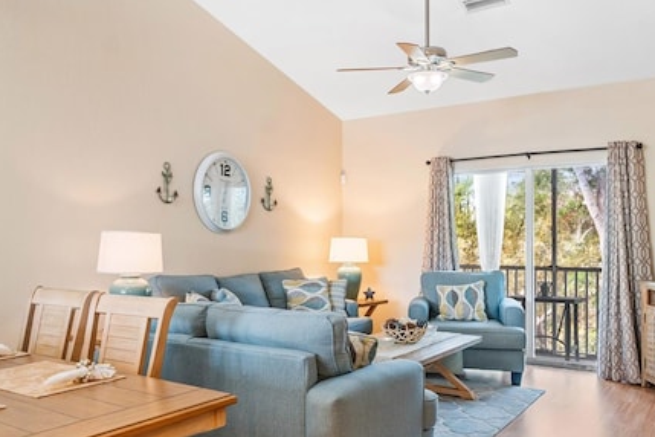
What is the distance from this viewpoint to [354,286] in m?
5.98

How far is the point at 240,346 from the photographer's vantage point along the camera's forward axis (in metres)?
2.32

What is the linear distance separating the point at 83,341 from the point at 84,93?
2246 mm

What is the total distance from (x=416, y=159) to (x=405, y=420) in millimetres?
4249

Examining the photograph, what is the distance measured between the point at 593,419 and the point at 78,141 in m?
4.12

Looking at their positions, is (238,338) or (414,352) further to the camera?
(414,352)

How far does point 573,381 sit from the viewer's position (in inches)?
194

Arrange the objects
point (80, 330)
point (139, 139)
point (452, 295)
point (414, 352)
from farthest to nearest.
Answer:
point (452, 295) → point (139, 139) → point (414, 352) → point (80, 330)

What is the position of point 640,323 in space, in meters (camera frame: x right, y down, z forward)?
(2.79, 0.94, 4.91)

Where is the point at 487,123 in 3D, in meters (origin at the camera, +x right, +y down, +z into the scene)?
(1.69, -1.00, 5.90)

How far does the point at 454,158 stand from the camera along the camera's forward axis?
6056 millimetres

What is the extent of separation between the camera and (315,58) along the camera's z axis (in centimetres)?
550

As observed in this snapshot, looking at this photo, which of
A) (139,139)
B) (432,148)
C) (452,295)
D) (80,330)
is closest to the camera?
(80,330)

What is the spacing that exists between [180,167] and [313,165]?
202 centimetres

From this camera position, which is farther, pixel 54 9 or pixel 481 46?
pixel 481 46

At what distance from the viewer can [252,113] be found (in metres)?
5.44

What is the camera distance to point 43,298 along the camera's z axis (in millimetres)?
2456

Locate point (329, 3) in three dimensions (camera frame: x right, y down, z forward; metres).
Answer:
(0.01, -1.75, 4.58)

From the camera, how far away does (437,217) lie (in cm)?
597

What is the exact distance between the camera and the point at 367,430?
7.15 feet

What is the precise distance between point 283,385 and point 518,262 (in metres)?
4.34

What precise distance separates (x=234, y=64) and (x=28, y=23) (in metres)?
2.00
